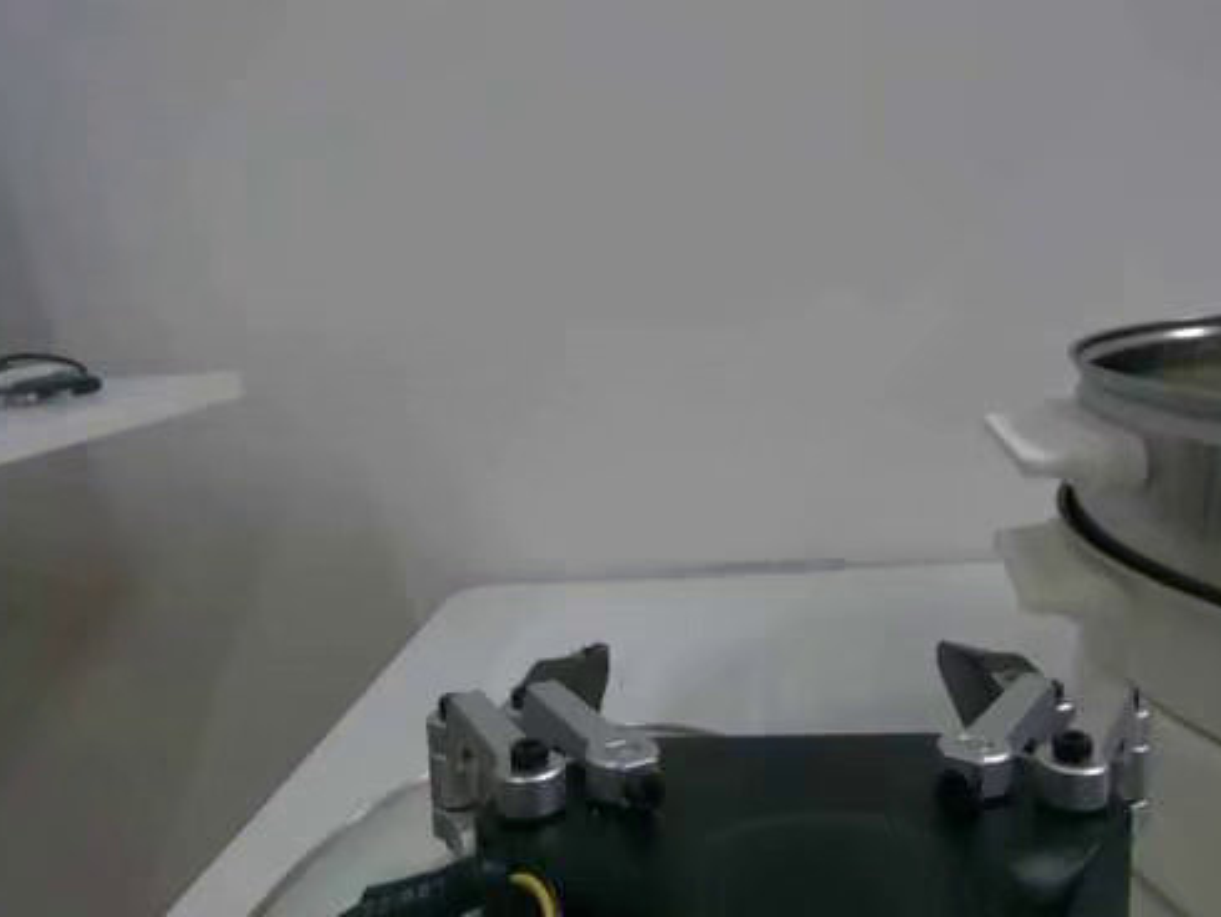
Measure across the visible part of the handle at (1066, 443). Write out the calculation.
Actual span ≈ 5.2 cm
Opposite edges: (1000, 443), (1142, 443)
Span in the image = 1142 − 1000 = 142 px
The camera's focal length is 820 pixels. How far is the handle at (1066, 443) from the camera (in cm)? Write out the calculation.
Depth = focal length × actual span / span in the image = 820 × 5.2 / 142 = 30.0 cm
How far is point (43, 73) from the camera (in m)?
0.632
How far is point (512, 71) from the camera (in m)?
0.616
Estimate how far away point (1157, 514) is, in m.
0.298
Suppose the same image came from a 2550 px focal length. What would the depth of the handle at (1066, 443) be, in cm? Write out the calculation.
Depth = focal length × actual span / span in the image = 2550 × 5.2 / 142 = 93.4 cm
